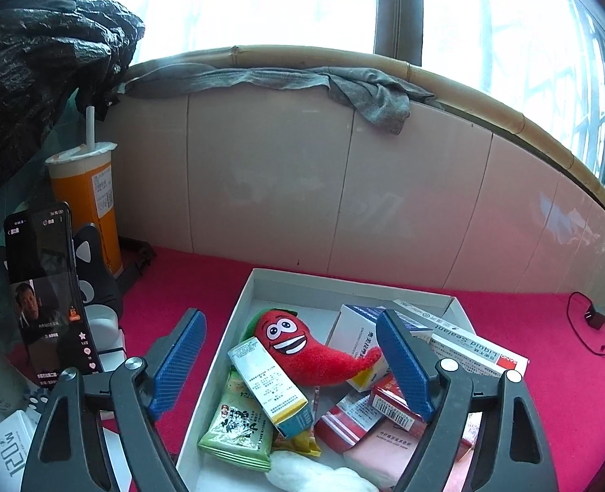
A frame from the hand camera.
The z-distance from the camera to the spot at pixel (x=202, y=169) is 0.29 meters.
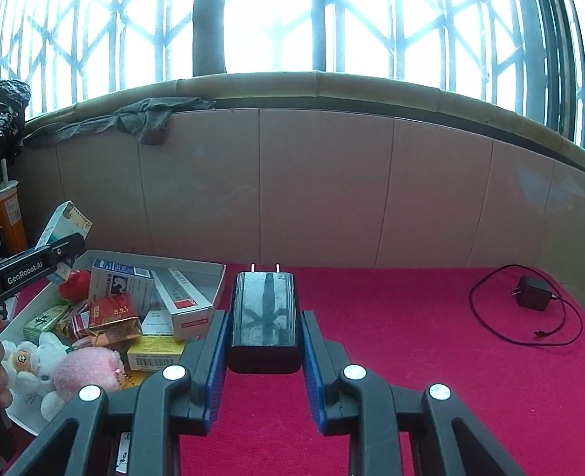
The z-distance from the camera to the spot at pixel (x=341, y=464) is 0.19 meters.
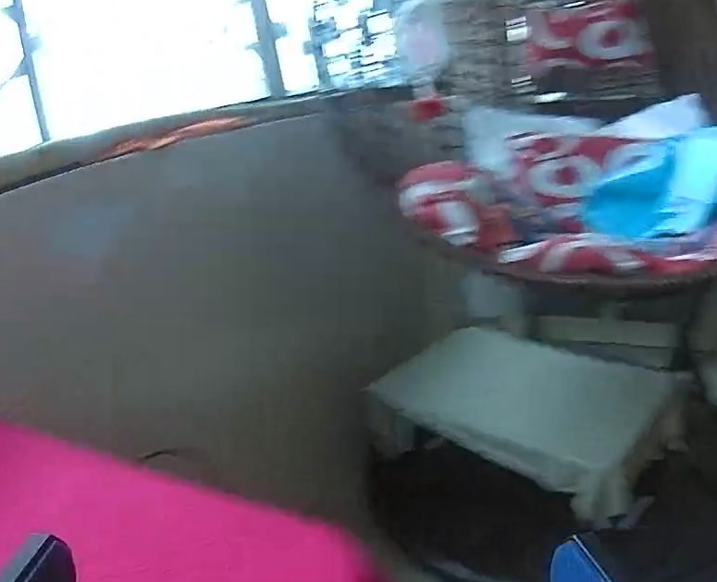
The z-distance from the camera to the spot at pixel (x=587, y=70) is 1.41 meters.
